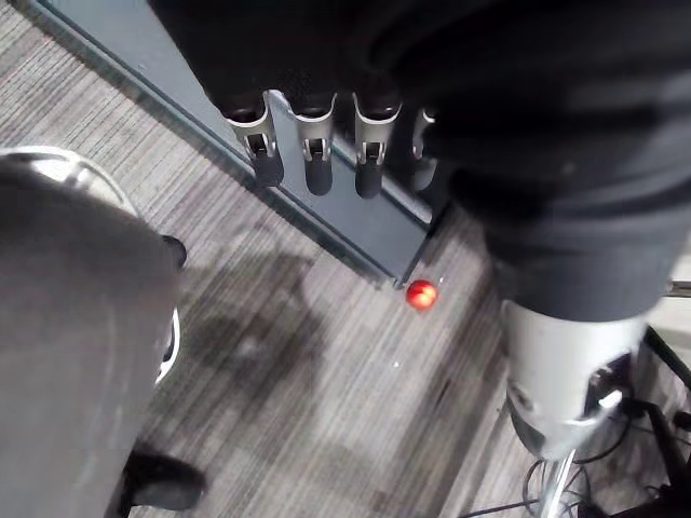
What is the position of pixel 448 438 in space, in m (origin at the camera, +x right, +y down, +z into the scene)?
(0.212, 0.387, 0.755)

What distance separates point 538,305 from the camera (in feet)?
0.27

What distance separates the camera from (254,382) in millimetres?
604

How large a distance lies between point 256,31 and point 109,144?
599 mm

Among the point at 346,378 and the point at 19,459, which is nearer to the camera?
the point at 19,459

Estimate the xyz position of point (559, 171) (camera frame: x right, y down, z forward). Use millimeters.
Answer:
(34, -17, 56)

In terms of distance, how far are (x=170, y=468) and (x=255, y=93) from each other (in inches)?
26.00

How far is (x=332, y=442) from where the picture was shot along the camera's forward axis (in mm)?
656

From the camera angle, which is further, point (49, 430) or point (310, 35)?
point (49, 430)

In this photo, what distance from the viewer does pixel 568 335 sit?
0.08 m

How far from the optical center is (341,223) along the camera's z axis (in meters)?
0.55

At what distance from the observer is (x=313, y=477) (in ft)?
2.10

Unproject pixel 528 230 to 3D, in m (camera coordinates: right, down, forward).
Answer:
(0.034, -0.008, 0.066)

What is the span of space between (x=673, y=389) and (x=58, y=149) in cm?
171.3

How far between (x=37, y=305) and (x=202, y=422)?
54.0 cm

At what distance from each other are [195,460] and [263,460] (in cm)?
11.6

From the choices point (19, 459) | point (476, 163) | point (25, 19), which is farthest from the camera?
point (25, 19)

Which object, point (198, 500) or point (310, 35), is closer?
point (310, 35)

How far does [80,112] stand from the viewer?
503 millimetres

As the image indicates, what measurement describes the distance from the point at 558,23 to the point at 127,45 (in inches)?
21.83

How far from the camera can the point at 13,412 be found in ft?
0.37

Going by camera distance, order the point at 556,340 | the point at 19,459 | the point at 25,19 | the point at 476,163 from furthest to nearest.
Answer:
the point at 25,19
the point at 19,459
the point at 556,340
the point at 476,163

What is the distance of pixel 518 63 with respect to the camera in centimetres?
4.8
